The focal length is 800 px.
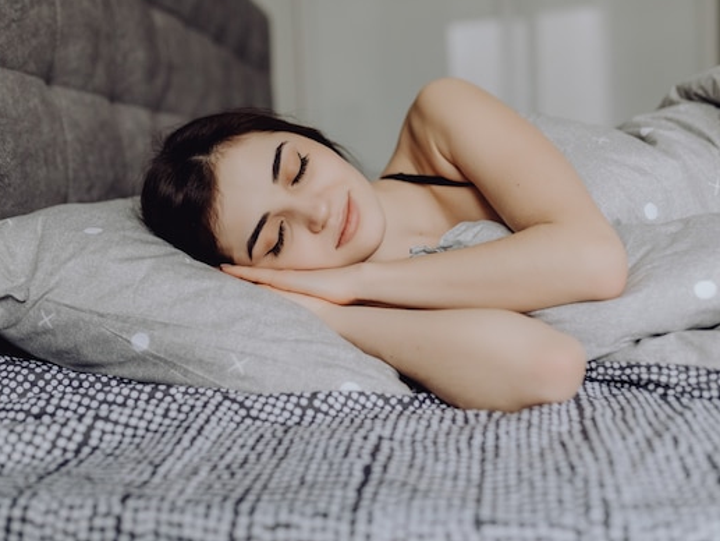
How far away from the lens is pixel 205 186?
3.63 feet

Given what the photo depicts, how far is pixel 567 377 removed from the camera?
35.3 inches

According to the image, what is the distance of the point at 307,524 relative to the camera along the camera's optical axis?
0.62m

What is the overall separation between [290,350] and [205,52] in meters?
1.49

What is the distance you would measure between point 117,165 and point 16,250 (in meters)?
0.60

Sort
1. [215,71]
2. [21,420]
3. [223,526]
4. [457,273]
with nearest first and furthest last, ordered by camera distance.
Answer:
[223,526]
[21,420]
[457,273]
[215,71]

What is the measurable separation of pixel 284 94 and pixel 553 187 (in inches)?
103

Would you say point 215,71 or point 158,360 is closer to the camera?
point 158,360

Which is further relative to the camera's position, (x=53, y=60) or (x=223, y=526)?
(x=53, y=60)

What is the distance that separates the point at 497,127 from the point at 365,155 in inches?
94.9

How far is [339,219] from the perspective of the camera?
3.63ft

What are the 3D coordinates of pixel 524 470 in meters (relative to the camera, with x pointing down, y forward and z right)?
(0.17, 0.70, 0.14)

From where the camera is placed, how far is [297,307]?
1000 mm

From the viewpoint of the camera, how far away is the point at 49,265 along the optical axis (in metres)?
1.02

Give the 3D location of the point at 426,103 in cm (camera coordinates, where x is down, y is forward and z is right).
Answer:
(-25, 123, 10)

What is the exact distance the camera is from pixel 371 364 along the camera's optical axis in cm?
96

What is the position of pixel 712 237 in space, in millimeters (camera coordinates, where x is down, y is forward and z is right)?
(-41, 1010, 438)

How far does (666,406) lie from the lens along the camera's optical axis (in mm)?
842

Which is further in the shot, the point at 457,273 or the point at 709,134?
the point at 709,134

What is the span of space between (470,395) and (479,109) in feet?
1.46

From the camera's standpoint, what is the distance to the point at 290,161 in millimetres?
1104

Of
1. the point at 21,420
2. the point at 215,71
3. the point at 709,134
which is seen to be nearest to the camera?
the point at 21,420

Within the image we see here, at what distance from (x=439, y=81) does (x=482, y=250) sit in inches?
13.1
